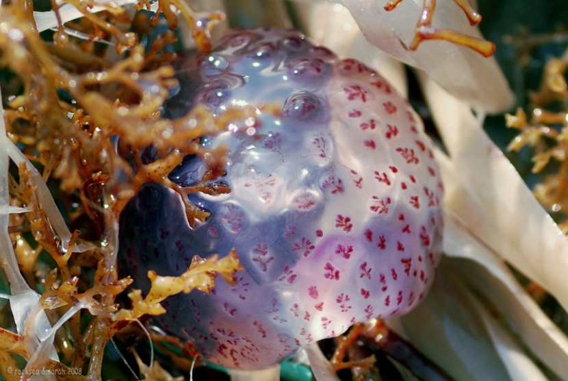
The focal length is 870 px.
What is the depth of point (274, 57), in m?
0.163
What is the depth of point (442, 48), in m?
0.173
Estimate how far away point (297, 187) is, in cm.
15.0
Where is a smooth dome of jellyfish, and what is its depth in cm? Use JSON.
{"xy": [292, 201], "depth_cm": 15.0}
